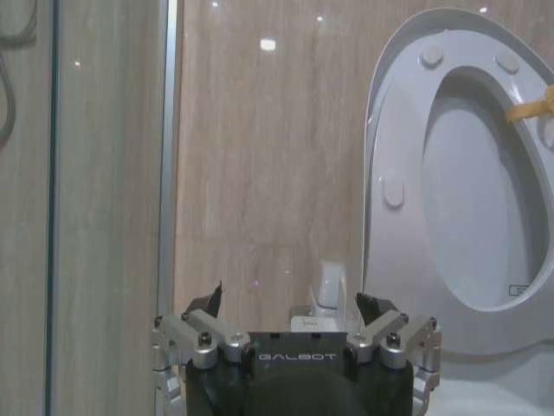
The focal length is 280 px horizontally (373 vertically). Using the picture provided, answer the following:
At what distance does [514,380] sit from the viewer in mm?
446

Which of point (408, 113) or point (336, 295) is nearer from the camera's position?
point (408, 113)

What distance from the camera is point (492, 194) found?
1.558 ft

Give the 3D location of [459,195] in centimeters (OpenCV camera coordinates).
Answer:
(30.4, -2.0, 47.0)

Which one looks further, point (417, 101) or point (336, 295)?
point (336, 295)

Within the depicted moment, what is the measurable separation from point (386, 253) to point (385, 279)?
0.029 meters

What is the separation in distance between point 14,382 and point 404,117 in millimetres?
970

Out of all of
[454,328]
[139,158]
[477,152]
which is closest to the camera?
[454,328]

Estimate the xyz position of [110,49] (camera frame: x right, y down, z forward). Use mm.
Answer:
(-426, -305, 704)

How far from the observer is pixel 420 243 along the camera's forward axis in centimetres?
41.2

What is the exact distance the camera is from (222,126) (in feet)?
2.441

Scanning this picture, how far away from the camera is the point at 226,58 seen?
0.747 m

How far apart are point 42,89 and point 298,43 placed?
0.649 meters

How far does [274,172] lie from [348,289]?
33.6 centimetres

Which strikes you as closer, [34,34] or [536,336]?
[536,336]

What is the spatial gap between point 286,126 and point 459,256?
1.525 ft

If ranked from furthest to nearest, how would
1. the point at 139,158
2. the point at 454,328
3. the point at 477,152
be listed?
the point at 139,158 → the point at 477,152 → the point at 454,328

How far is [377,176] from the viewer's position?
1.421ft

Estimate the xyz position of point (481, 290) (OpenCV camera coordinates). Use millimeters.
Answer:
(330, 97, 453)

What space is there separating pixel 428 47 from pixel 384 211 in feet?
0.813

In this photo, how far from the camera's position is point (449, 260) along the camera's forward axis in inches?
17.83

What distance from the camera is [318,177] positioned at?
2.473 ft

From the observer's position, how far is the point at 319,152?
754mm
